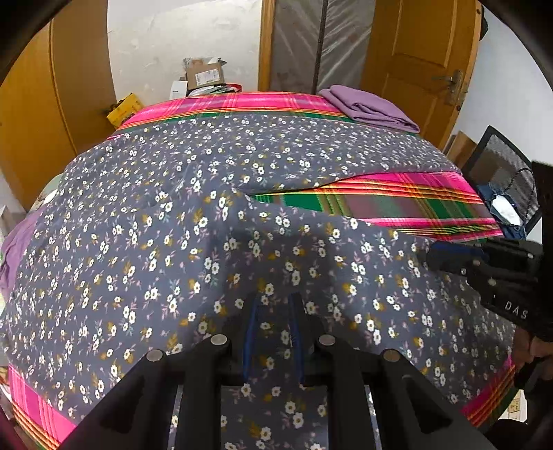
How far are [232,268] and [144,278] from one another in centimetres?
7.1

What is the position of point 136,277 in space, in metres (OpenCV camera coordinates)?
(-0.108, 0.027, 0.140)

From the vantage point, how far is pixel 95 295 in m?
0.124

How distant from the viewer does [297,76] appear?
1220 millimetres

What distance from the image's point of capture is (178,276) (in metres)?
0.143

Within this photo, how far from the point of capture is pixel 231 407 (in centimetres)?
9.4

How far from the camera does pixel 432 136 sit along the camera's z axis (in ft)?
2.236

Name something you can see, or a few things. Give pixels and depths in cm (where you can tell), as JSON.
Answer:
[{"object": "grey floral garment", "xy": [173, 215], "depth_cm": 16.4}, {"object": "folded purple cloth", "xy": [370, 111], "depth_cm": 38.3}, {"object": "black mesh chair", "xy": [501, 170]}]

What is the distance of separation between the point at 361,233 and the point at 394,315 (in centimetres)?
7.5

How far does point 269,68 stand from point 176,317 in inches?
54.26

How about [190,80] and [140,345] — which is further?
[190,80]

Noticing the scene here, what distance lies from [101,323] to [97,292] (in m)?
0.029

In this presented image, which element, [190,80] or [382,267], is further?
[190,80]

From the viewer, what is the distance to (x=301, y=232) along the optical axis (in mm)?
173

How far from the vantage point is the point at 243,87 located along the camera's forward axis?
3.406 ft

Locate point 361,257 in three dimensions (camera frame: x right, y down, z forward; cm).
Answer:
(7.0, 1.2, 16.1)

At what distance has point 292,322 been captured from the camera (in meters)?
0.098
